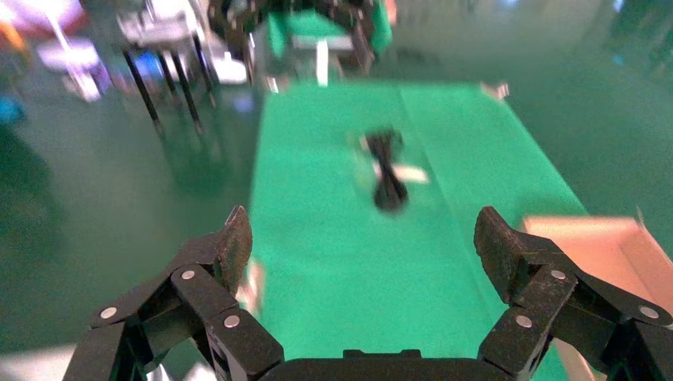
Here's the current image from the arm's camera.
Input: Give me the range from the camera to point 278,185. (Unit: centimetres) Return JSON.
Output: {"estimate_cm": 62}
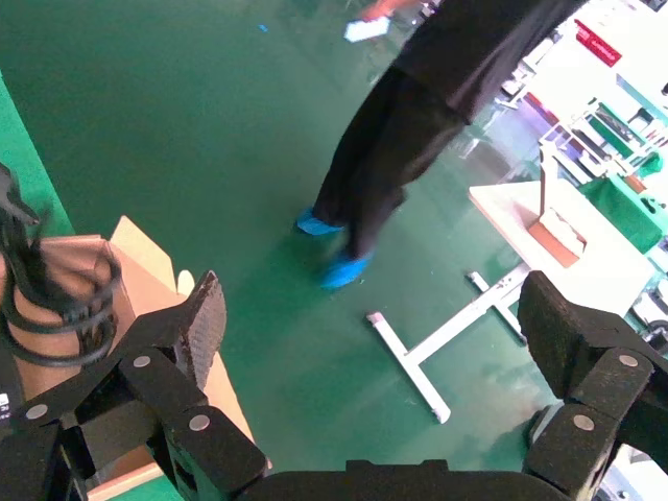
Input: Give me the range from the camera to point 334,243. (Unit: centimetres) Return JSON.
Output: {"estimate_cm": 216}
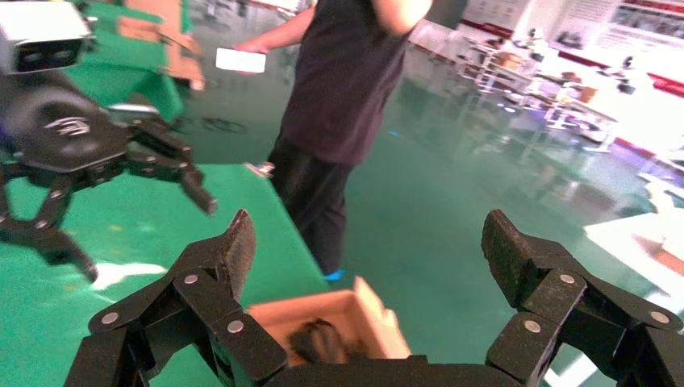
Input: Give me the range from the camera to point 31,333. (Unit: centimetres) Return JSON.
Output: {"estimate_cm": 46}
